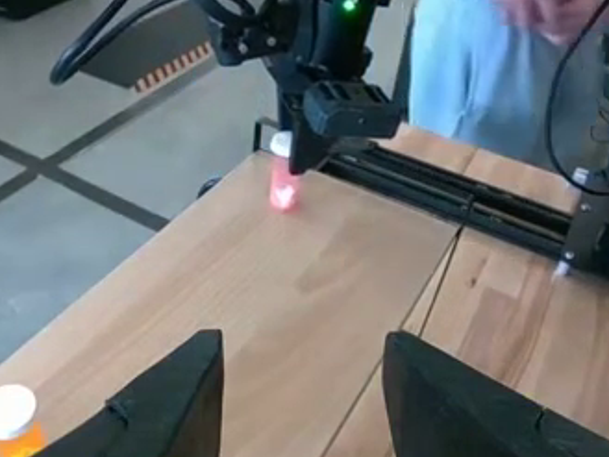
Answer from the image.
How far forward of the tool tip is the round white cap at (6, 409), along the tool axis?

~5.6 in

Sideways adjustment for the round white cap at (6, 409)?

Left 5.1 in

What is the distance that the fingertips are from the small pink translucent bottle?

~15.4 in

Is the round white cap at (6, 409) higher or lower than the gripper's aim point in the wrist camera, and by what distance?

Down 4.3 in

